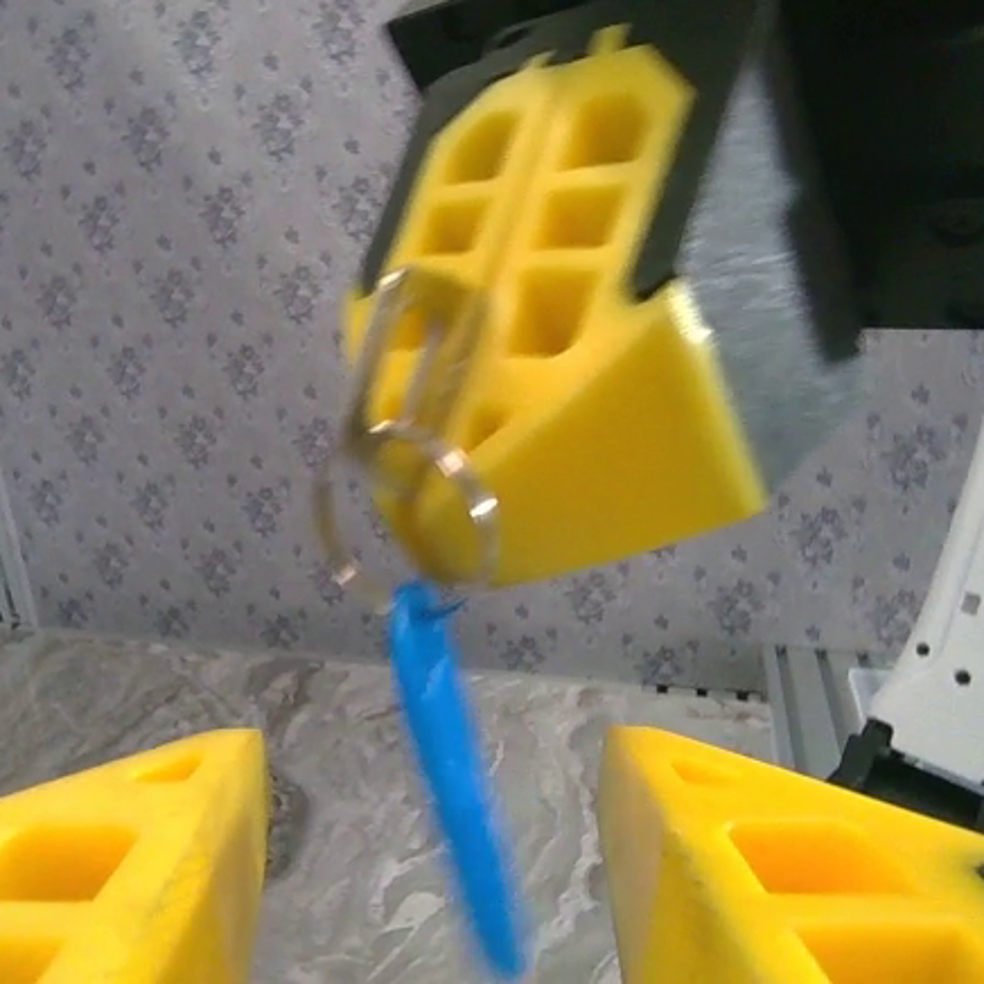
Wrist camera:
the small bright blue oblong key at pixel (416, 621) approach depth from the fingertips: 1.5 centimetres
